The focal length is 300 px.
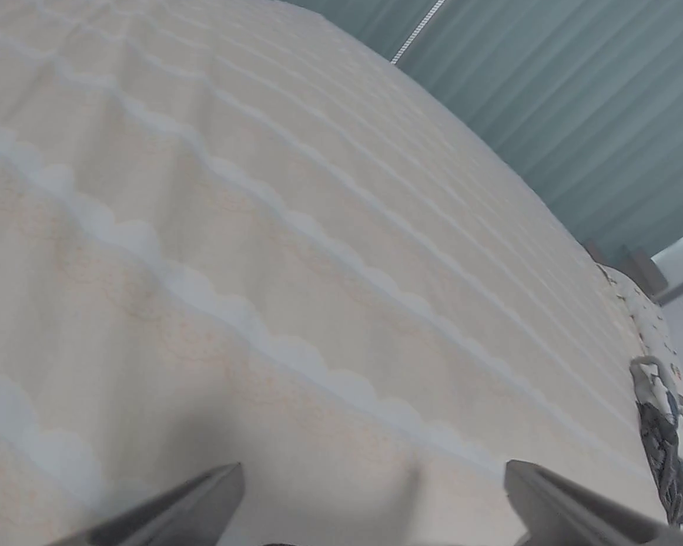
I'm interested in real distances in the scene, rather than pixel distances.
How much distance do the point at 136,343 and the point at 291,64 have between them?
15.64 inches

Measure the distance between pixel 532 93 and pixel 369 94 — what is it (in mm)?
1084

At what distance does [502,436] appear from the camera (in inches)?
6.25

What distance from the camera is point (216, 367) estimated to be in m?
0.105

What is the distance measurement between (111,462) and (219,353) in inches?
2.08

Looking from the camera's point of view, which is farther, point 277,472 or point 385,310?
point 385,310

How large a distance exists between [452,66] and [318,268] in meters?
1.377

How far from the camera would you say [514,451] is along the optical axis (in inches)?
6.15

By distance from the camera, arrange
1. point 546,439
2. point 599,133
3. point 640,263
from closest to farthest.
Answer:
point 546,439
point 599,133
point 640,263

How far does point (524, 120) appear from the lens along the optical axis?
1.147m

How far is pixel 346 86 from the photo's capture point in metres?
0.421

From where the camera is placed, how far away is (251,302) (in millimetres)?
130

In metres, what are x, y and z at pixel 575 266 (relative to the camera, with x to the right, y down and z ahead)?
(0.614, -0.037, 0.676)

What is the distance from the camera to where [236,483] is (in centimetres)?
8.0

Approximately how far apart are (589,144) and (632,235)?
2.041ft

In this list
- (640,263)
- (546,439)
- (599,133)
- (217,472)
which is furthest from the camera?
(640,263)

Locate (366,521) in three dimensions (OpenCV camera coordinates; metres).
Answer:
(0.008, 0.095, 0.093)

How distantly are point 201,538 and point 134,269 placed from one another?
98 millimetres

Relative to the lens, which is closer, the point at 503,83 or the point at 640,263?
the point at 503,83

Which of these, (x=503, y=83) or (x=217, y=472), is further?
(x=503, y=83)

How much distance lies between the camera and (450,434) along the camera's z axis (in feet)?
0.460

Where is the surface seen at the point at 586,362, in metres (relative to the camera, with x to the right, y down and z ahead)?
(0.341, 0.115, 0.331)

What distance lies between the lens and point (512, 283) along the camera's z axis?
1.020ft
